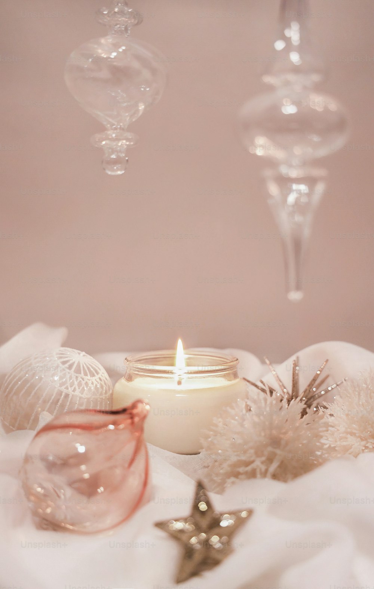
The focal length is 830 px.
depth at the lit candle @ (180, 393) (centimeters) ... 53.3
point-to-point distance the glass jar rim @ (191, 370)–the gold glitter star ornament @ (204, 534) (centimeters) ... 15.3
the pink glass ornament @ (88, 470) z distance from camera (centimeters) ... 41.4
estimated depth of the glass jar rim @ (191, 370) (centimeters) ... 53.7
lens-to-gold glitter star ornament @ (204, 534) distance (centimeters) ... 40.0
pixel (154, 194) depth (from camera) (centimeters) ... 74.2
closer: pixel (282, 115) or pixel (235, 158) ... pixel (282, 115)
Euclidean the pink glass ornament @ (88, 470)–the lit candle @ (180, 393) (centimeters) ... 13.0
